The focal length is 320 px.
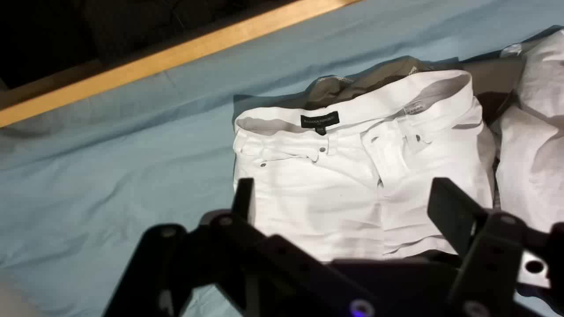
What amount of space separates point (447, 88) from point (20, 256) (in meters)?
0.944

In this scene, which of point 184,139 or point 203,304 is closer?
point 184,139

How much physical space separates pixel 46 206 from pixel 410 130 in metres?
0.707

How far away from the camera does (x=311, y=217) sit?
601 millimetres

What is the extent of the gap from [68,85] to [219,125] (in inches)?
8.89

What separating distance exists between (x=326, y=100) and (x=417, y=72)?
132 millimetres

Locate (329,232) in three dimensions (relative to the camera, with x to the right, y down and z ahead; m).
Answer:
(0.087, 0.141, 0.620)

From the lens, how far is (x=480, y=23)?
16.56 inches

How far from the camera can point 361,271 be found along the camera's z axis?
0.093 m

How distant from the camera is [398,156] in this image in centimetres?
50.8

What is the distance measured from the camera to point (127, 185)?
0.617 meters

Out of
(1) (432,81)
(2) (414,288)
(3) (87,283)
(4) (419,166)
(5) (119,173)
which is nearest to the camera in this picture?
(2) (414,288)

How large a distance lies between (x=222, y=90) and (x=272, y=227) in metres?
0.274

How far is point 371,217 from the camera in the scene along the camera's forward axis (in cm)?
59.6

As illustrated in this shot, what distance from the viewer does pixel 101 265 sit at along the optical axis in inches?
29.27

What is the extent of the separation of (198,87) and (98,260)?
50.8 centimetres

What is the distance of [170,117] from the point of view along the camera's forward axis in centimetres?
52.9

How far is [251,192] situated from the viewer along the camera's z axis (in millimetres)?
141

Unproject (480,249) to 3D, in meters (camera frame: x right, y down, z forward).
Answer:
(0.056, 0.026, 0.093)

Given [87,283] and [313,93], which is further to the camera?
[87,283]

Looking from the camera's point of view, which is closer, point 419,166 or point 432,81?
point 432,81

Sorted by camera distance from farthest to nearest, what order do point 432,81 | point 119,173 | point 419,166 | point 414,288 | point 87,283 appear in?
point 87,283 > point 119,173 > point 419,166 > point 432,81 > point 414,288

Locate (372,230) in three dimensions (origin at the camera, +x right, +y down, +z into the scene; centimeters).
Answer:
(16.7, 13.4, 61.2)
